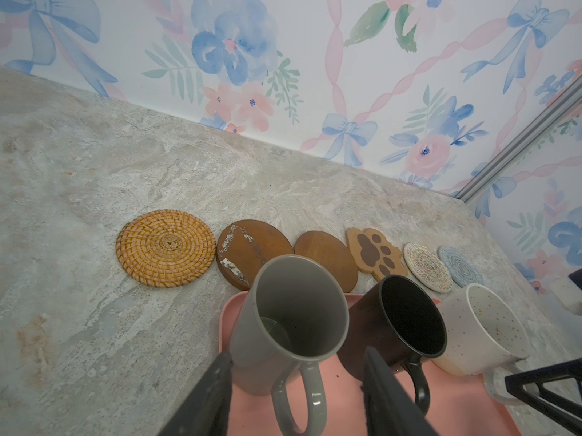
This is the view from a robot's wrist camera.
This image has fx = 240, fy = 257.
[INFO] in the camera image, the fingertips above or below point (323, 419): above
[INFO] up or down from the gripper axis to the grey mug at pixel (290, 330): down
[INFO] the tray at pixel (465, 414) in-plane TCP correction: 22 centimetres to the right, 26 centimetres down
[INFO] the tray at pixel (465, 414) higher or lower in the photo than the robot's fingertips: lower
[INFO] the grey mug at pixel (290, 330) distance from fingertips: 19 centimetres
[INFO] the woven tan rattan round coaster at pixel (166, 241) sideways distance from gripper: 15 centimetres to the left
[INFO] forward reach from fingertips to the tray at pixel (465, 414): 11 centimetres
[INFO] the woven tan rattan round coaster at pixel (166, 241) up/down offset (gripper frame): 6 centimetres down
